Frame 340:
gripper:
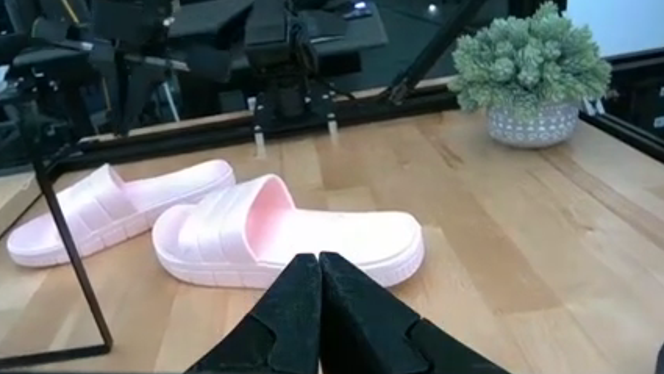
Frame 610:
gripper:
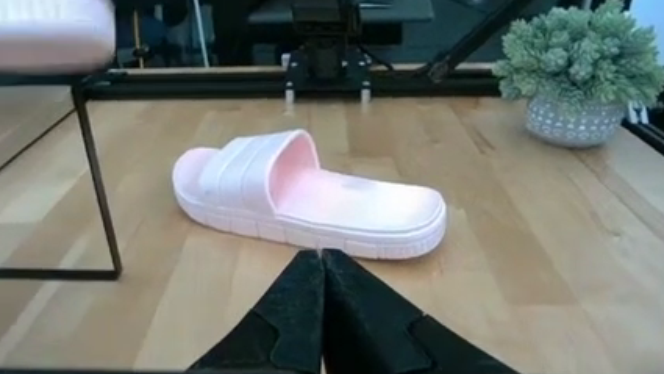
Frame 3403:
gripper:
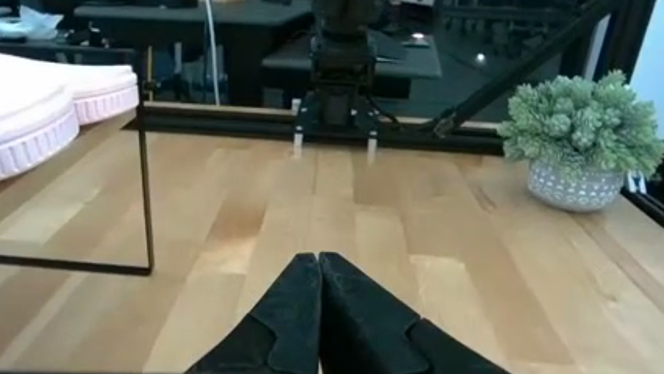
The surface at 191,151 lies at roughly 0.670 m from the camera.
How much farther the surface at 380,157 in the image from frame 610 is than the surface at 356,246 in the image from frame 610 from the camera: 0.170 m.
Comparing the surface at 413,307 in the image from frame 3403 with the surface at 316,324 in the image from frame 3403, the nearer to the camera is the surface at 316,324 in the image from frame 3403.
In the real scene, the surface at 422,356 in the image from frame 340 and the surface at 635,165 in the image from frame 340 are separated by 0.550 m, point to point.
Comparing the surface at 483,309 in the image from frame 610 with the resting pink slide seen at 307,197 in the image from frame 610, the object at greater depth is the resting pink slide seen at 307,197 in the image from frame 610.
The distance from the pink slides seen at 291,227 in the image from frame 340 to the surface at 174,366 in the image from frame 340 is 0.153 m.
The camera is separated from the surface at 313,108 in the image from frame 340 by 0.740 m.
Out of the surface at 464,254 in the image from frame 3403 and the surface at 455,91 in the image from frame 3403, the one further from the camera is the surface at 455,91 in the image from frame 3403.
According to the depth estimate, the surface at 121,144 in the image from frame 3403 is 0.664 m from the camera.
